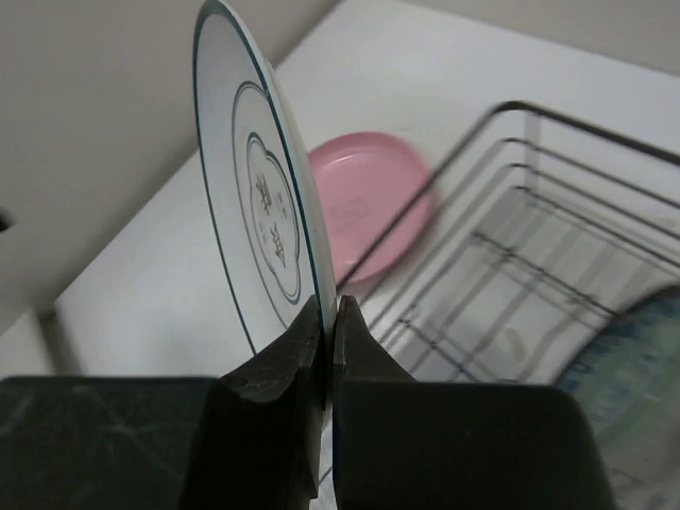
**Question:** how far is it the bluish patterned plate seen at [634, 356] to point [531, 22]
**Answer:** about 40.1 centimetres

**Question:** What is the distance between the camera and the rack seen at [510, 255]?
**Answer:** about 39.7 centimetres

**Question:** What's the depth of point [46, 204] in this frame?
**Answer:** about 58.7 centimetres

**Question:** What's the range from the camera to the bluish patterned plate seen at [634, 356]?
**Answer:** about 27.1 centimetres

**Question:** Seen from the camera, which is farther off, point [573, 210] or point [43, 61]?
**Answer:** point [43, 61]

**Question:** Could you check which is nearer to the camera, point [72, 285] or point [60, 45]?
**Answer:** point [60, 45]

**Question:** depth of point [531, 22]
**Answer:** about 48.5 centimetres

